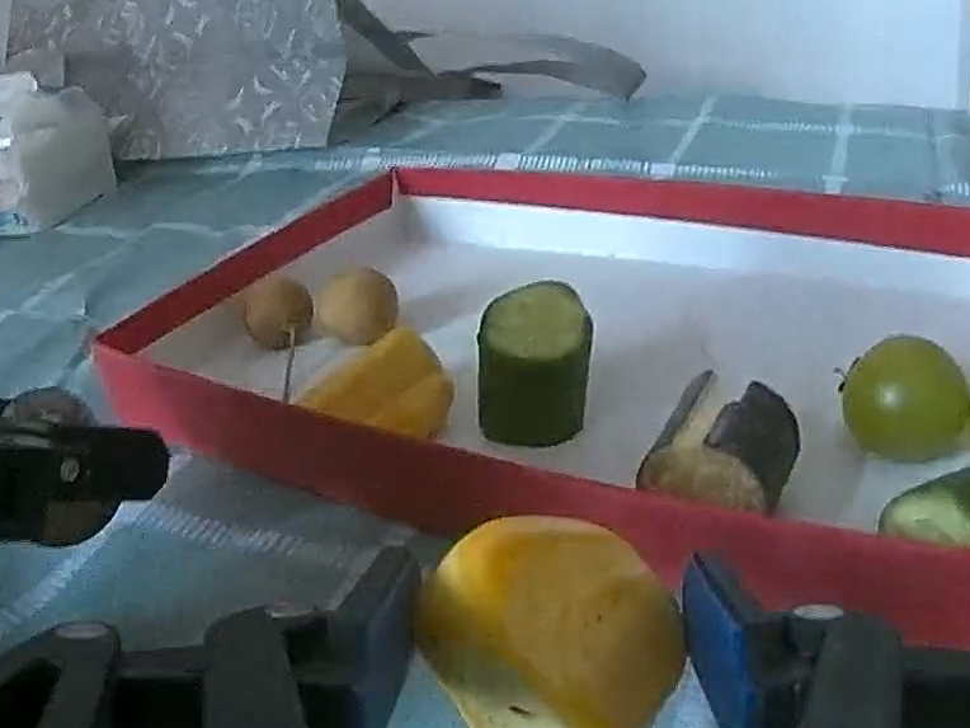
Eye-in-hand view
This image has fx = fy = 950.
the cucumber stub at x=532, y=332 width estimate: 1.2 inches.
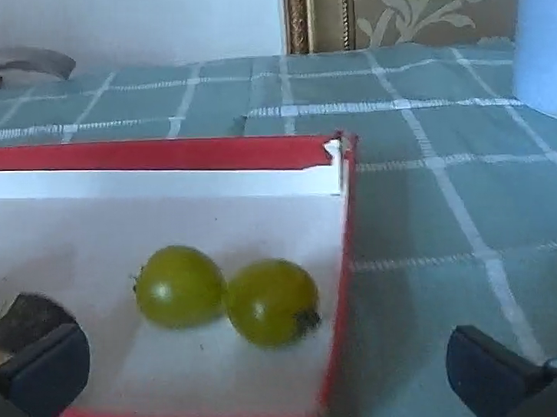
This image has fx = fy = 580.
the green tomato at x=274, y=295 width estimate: 1.4 inches.
